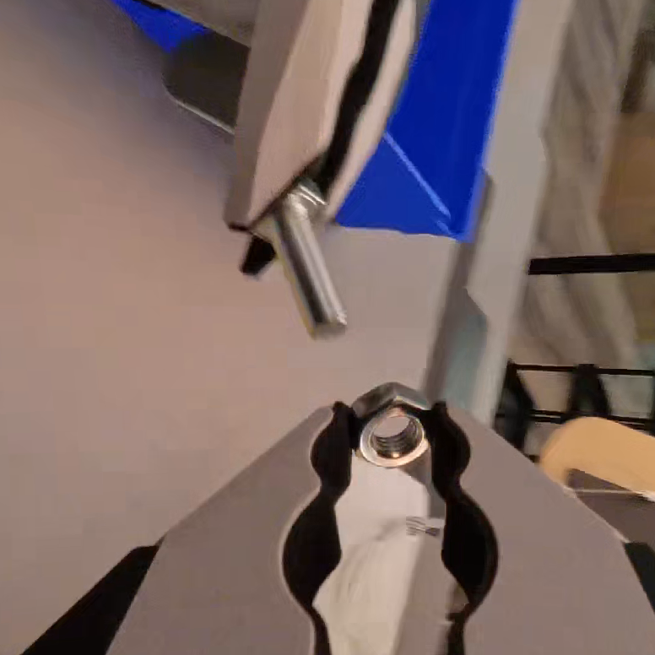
What distance separates the point at x=66, y=628 from the camera? Answer in cm. A rough figure will do.

approximately 8 centimetres

How far off is the point at x=25, y=513 from whoever took this picture? Answer in cm. A rough figure will do.

approximately 33 centimetres

For this photo, is the point at x=442, y=197 or the point at x=13, y=263 closer to the camera?

the point at x=13, y=263

The point at x=248, y=403 is how far from the camera? Answer in cm. A rough figure will do.

approximately 46 centimetres

What depth would a depth sensor at the camera report for the point at x=118, y=643? Answer in cm. A rough figure will do.

approximately 7 centimetres

